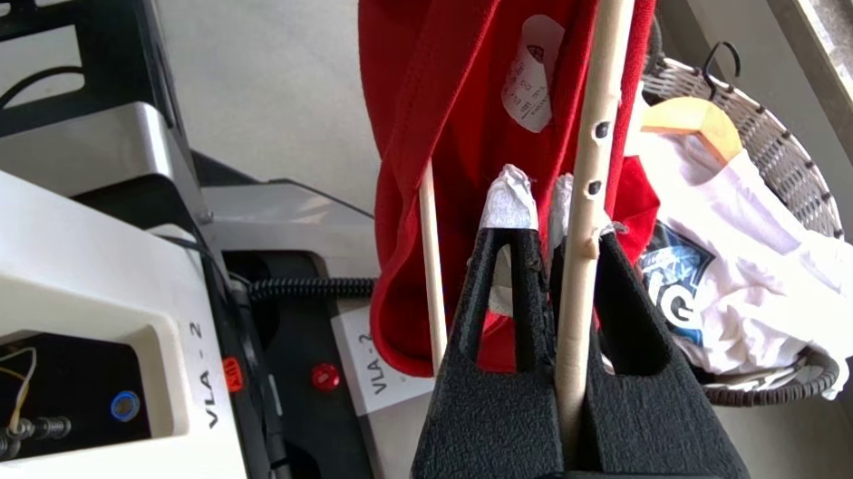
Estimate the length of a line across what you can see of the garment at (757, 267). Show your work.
True size ≈ 20.5 cm
Edge pixels: (755, 167), (760, 370)
Size in pixels = √((760 − 755)² + (370 − 167)²) = 203 px
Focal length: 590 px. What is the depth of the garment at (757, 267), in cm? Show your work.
Depth = focal length × true size / size in pixels = 590 × 20.5 / 203 = 59.6 cm
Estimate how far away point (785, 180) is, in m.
0.655
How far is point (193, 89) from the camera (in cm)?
92.3
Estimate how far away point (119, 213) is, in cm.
36.3
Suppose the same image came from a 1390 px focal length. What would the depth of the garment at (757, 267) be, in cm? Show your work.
Depth = focal length × true size / size in pixels = 1390 × 20.5 / 203 = 140.4 cm
